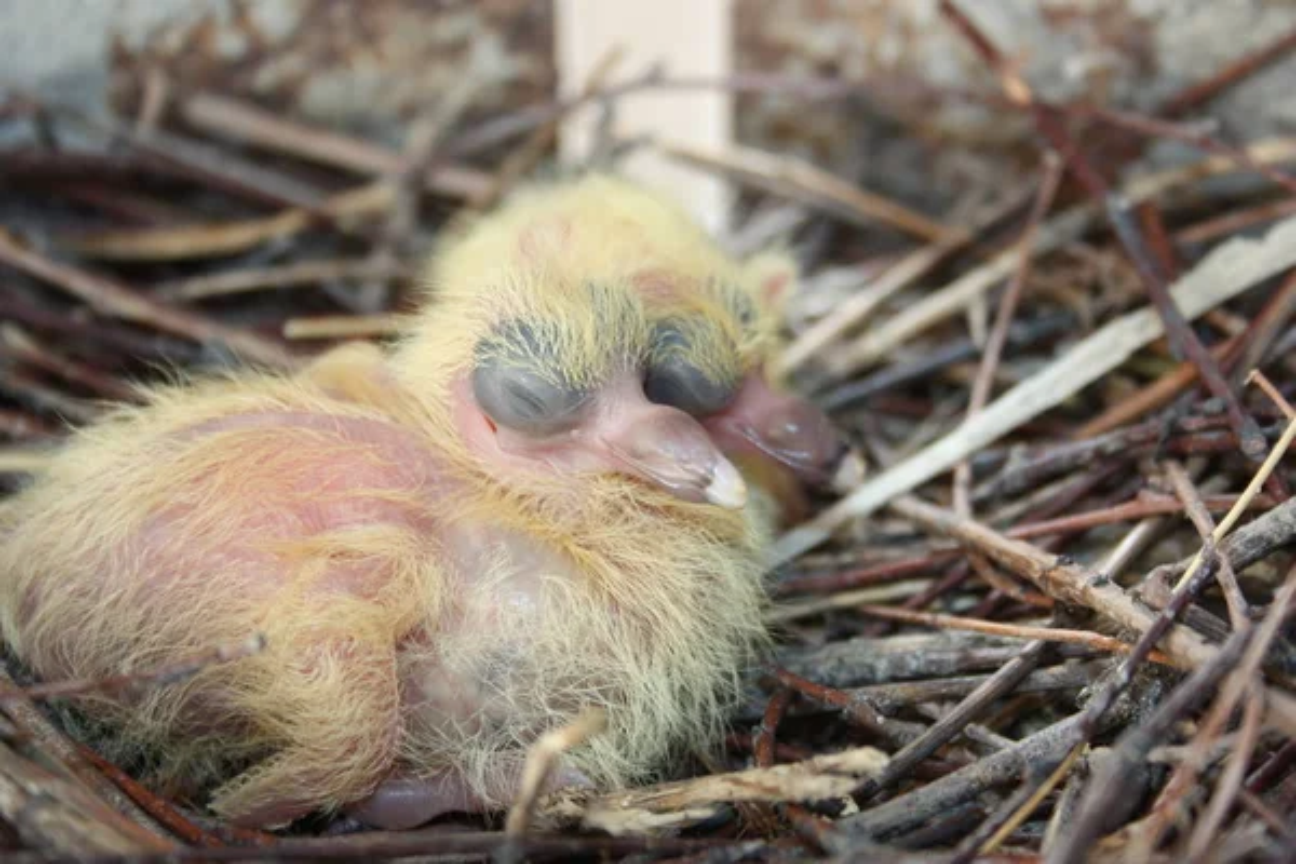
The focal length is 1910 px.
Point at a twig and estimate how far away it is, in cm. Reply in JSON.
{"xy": [1003, 629], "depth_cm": 22.4}
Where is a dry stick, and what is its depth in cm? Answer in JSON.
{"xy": [1018, 534], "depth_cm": 23.9}
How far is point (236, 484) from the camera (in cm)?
22.3
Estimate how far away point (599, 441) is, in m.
0.227
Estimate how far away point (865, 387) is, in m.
0.280
